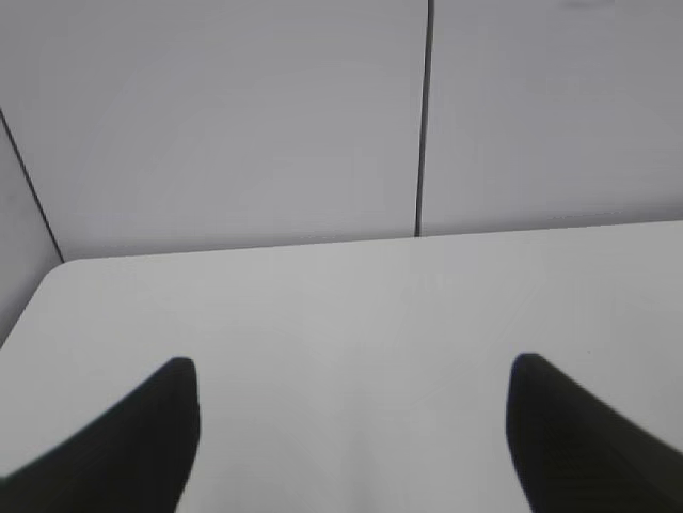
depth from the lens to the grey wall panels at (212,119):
50 centimetres
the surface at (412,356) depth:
41 centimetres
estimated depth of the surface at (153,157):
52 centimetres
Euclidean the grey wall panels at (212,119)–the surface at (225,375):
24 centimetres
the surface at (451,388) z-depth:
38 centimetres
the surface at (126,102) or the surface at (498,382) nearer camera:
the surface at (498,382)
